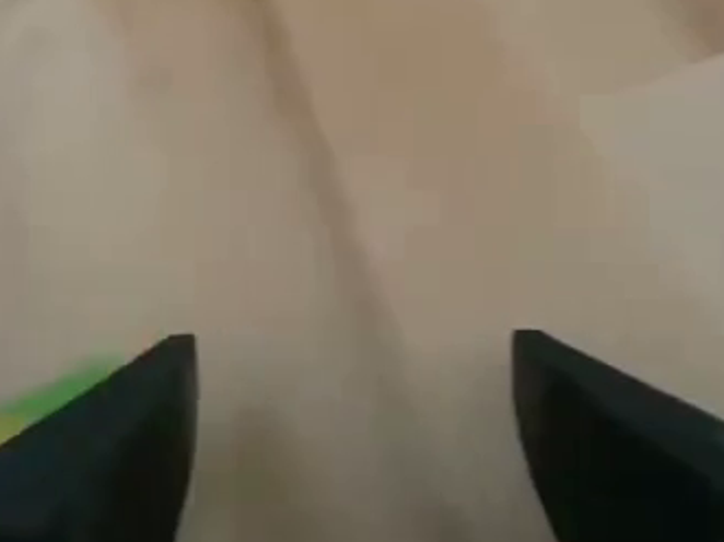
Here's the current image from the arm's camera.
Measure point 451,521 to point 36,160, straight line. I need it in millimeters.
About 109 mm

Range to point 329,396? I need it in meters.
About 0.115 m

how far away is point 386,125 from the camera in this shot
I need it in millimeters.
About 131 mm

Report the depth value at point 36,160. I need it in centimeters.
About 14.5 cm

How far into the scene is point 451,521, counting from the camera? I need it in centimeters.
About 10.5 cm

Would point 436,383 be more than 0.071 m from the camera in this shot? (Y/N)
Y

